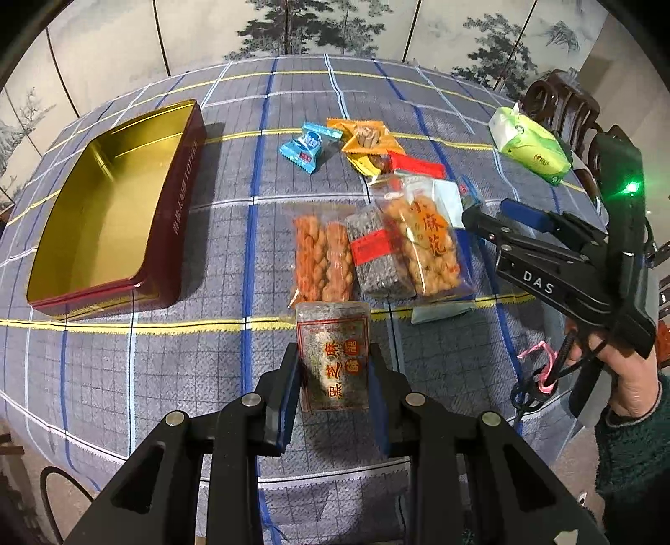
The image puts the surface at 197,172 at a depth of 22.1 centimeters.
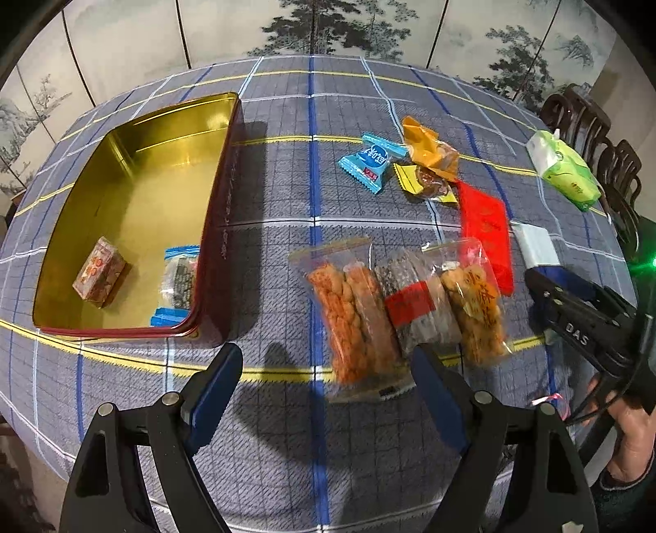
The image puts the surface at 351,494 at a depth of 11.2 centimeters.
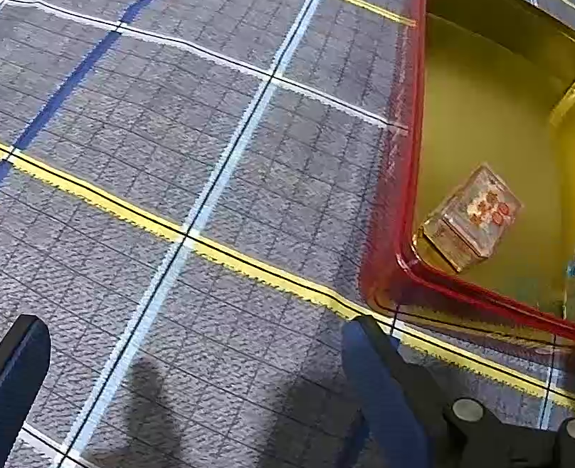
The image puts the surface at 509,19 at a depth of 27.4 centimeters.
